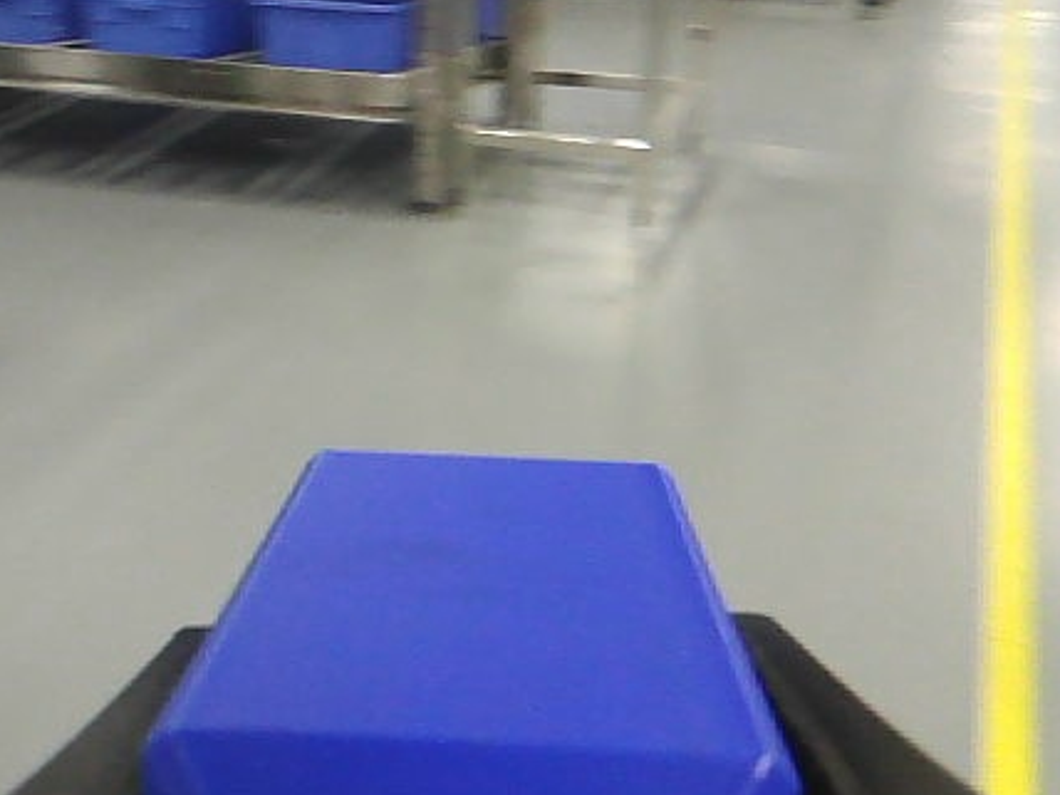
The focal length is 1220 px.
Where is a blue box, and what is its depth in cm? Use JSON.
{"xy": [471, 778], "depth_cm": 8.5}
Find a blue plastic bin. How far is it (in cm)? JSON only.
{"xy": [26, 1], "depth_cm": 302.2}
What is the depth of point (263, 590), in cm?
10.6
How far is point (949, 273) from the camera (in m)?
2.662
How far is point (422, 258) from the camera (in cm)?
276.8
